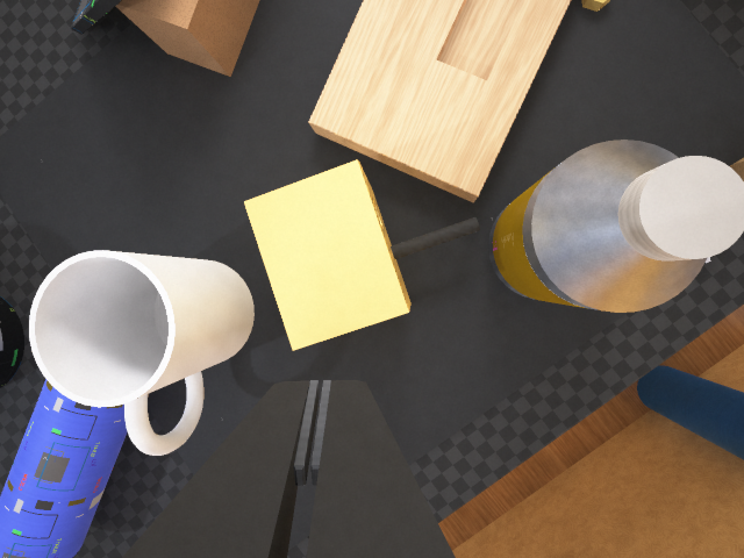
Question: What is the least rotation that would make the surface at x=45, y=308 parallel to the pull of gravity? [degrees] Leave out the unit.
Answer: 0

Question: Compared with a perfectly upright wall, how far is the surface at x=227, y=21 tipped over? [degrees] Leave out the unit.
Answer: 0

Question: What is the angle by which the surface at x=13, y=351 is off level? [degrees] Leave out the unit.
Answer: 86

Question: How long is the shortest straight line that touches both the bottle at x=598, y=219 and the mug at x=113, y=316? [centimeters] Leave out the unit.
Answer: 15.7

